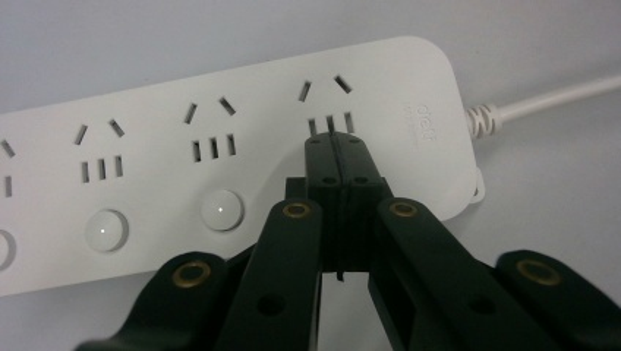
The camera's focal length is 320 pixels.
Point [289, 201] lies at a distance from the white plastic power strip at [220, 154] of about 47 mm.
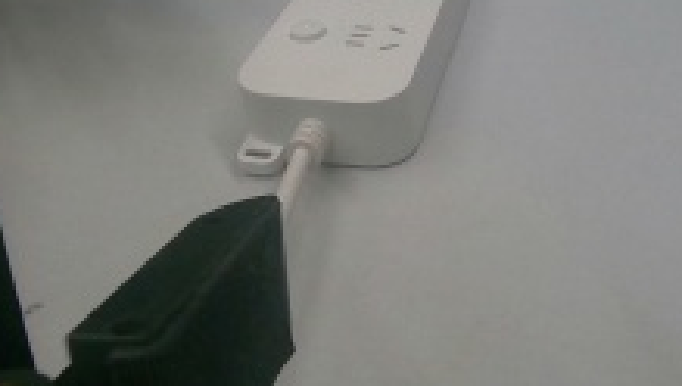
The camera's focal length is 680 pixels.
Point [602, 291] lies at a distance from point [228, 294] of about 156 mm.
